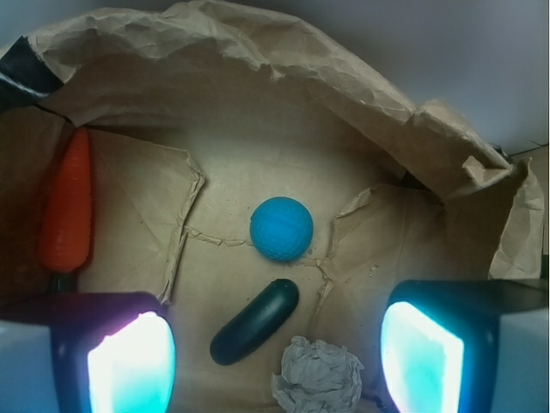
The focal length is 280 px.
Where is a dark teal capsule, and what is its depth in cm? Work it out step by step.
Position in the image: (256, 321)
Endpoints: (214, 361), (297, 285)
Span in pixels = √((297 − 214)² + (361 − 285)²) = 113 px
Physical span ≈ 7.6 cm
Depth = focal length × physical span ÷ span in pixels = 280 × 7.6 ÷ 113 = 18.8 cm
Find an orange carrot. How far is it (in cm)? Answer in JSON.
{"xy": [68, 206], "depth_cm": 18.4}
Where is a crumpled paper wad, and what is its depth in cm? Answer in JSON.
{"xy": [318, 376], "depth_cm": 15.6}
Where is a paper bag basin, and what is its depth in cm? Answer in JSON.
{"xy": [258, 42], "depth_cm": 11.1}
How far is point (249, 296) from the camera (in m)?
0.20
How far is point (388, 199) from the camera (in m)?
0.19
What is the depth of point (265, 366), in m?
0.20
